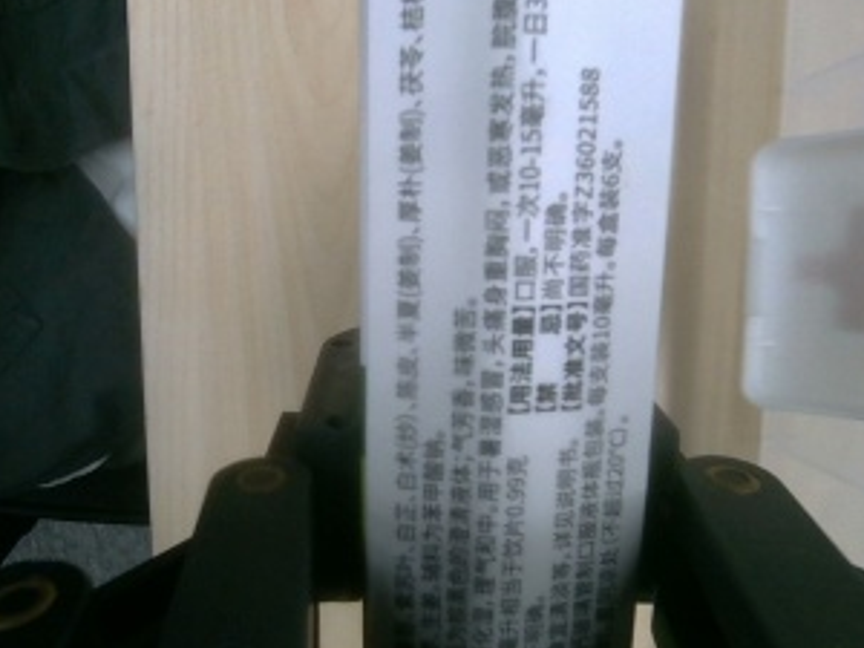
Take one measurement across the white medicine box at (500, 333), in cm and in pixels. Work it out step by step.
Real size ≈ 3.1 cm
Edges: (364, 332), (658, 335)
Size in pixels = sqrt((658 - 364)^2 + (335 - 332)^2) = 294 px
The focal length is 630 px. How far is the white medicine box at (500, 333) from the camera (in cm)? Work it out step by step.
Distance from the camera = focal length * real size / size in pixels = 630 * 3.1 / 294 = 6.6 cm
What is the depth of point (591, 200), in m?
0.061
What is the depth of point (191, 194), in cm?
20.4
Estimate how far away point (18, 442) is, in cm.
30.0
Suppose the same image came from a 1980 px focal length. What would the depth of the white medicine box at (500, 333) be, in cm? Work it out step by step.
Distance from the camera = focal length * real size / size in pixels = 1980 * 3.1 / 294 = 20.9 cm
